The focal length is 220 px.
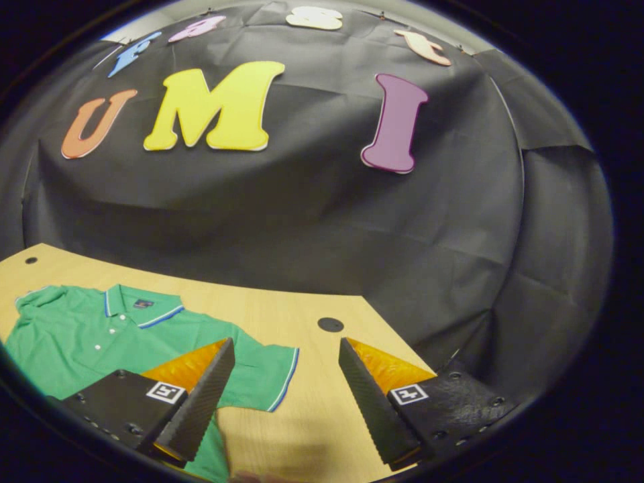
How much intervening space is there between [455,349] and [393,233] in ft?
1.602

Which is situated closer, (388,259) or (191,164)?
(191,164)

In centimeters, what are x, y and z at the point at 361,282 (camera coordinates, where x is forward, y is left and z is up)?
(55.5, -10.8, -12.0)

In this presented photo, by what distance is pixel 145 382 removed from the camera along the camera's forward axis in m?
0.048

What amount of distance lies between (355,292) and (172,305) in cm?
44.7

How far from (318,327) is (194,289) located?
293 mm

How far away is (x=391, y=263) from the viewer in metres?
0.530

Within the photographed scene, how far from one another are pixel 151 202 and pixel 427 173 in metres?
0.679

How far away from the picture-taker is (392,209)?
0.488 m

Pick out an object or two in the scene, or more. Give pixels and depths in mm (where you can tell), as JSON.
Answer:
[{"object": "light wooden table", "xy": [288, 315], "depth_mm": 413}, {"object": "green polo shirt", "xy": [80, 335]}]

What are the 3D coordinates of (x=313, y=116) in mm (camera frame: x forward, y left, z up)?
(397, 7, 310)

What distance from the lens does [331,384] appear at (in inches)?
9.87

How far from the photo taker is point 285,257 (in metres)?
0.506

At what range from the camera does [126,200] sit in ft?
1.220

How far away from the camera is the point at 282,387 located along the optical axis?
0.700 ft

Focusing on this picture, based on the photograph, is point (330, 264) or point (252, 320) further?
point (330, 264)

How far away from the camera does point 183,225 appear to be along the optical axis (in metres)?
0.432

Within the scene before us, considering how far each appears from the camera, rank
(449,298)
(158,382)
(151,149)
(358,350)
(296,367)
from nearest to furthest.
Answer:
(158,382) → (358,350) → (296,367) → (151,149) → (449,298)
